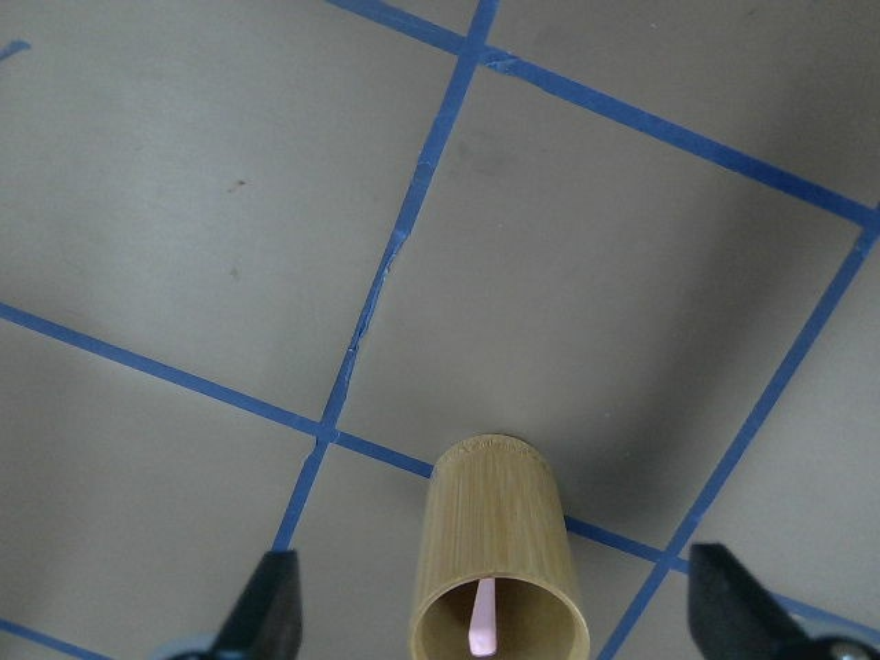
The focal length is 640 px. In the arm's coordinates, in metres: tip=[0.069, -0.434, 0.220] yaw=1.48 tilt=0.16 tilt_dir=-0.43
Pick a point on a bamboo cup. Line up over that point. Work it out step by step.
Bamboo cup: pixel (492, 512)
Spot straight below the gripper: (482, 332)
Gap right in the picture ≈ 0.004 m
Gap up in the picture ≈ -0.071 m
Picture right, in the arm's axes = (cos(yaw), sin(yaw)) = (cos(1.48), sin(1.48)) = (0.091, 0.996)
Picture up, in the arm's axes = (-sin(yaw), cos(yaw)) = (-0.996, 0.091)
Move = gap right × picture right + gap up × picture up = 0.004 × (0.091, 0.996) + (-0.071) × (-0.996, 0.091) = (0.071, -0.002) m
Target = tip + move = (0.069, -0.434) + (0.071, -0.002) = (0.140, -0.436) m
Length of the move = √(0.071² + (-0.002)²) = 0.071 m
Lined up already (within 0.02 m)? 0.071 ≥ 0.02, so no
